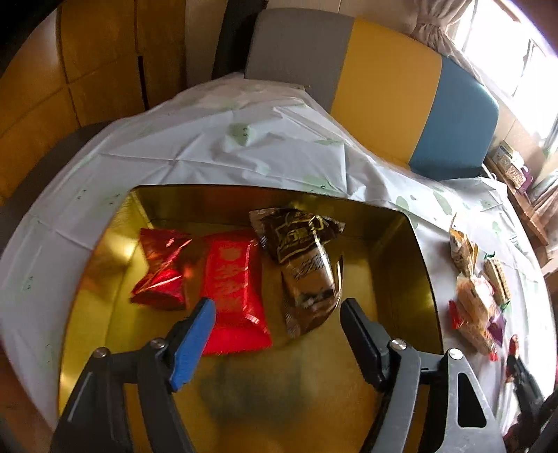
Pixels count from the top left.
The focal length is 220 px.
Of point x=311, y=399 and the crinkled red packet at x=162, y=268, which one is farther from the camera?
The crinkled red packet at x=162, y=268.
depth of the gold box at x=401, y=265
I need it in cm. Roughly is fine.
18cm.
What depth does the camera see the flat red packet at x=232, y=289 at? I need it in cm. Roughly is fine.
16cm.
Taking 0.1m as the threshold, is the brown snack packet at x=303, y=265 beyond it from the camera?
Yep.
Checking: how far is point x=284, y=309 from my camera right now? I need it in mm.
173mm.
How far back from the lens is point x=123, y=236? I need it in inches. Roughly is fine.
7in.
